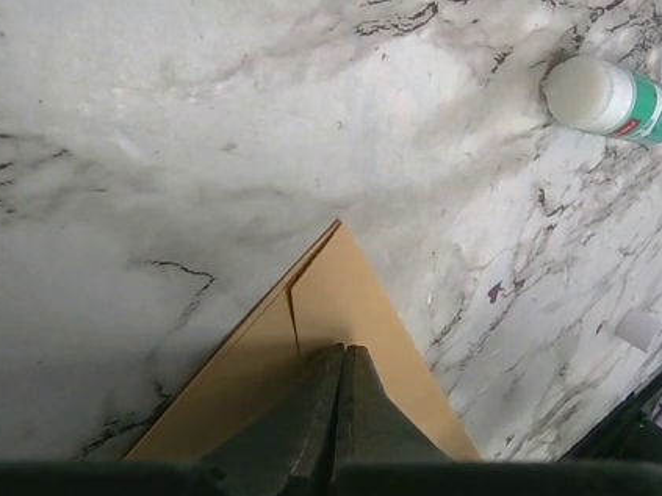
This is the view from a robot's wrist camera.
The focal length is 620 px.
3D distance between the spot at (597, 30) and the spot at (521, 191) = 0.048 meters
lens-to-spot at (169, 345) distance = 0.114 meters
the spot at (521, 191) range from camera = 0.181 meters
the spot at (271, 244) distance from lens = 0.120 meters
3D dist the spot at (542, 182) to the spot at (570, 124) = 0.032 meters
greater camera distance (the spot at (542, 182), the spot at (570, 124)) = The spot at (542, 182)
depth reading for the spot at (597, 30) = 0.166 meters
